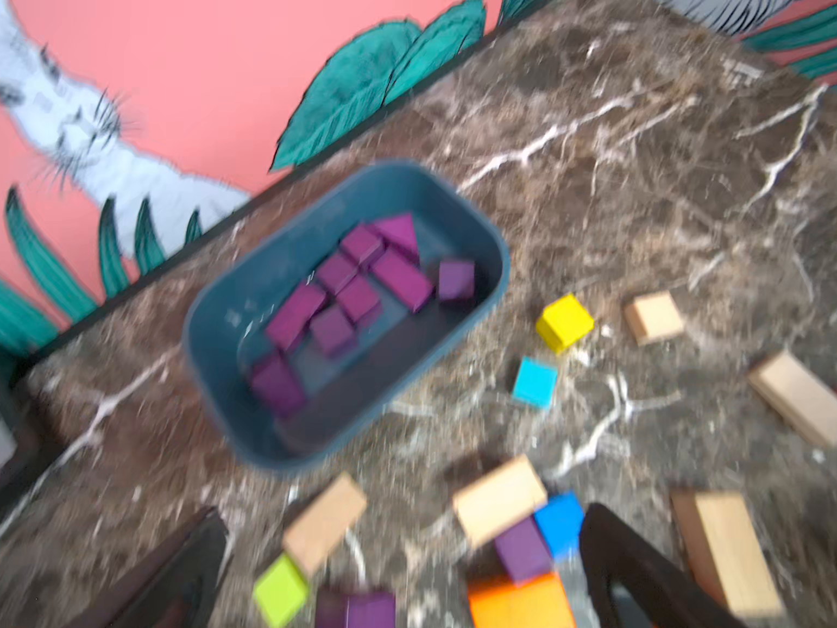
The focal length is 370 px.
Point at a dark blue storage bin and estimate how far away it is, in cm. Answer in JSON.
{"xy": [350, 385], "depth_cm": 31.8}
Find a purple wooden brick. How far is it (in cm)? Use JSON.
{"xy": [353, 619], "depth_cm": 23.9}
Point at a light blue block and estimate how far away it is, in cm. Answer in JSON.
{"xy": [537, 376], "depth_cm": 29.2}
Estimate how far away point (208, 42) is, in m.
0.311
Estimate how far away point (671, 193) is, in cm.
35.5
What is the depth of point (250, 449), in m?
0.251
